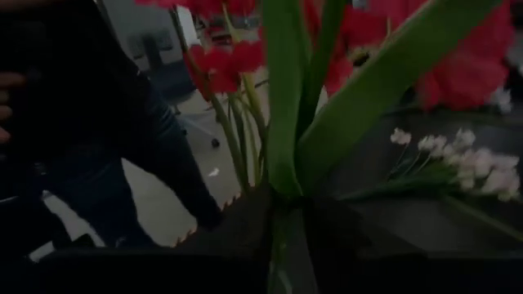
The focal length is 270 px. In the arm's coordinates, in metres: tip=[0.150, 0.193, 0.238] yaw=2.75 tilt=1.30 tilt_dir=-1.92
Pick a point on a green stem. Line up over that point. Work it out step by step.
Green stem: pixel (282, 139)
Where the gripper would land: (289, 193)
Gap right in the image ≈ 0.000 m
Gap up in the image ≈ 0.000 m
Image right, in the arm's axes = (cos(yaw), sin(yaw)) = (cos(2.75), sin(2.75)) = (-0.924, 0.382)
Image up, in the arm's axes = (-sin(yaw), cos(yaw)) = (-0.382, -0.924)
Move = gap right × image right + gap up × image up = 0.000 × (-0.924, 0.382) + 0.000 × (-0.382, -0.924) = (0.000, 0.000) m
New position = tip + move = (0.150, 0.193) + (0.000, 0.000) = (0.150, 0.193) m
Length of the move = √(0.000² + 0.000²) = 0.000 m
Lined up already (within 0.02 m)? 0.000 < 0.02, so yes
